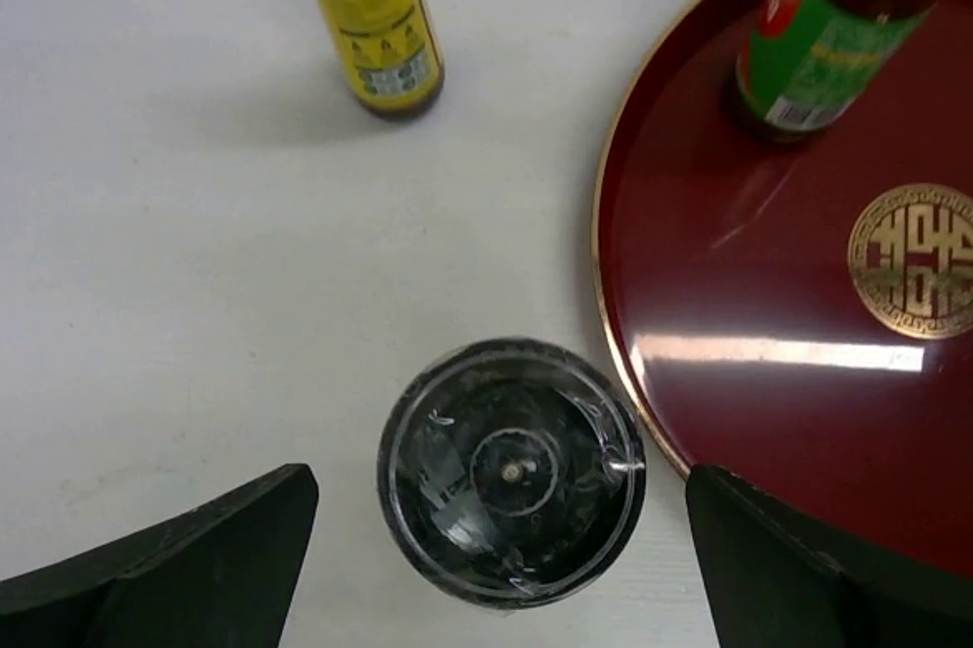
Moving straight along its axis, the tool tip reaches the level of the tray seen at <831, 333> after 0.12 metres.
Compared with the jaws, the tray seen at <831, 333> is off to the right.
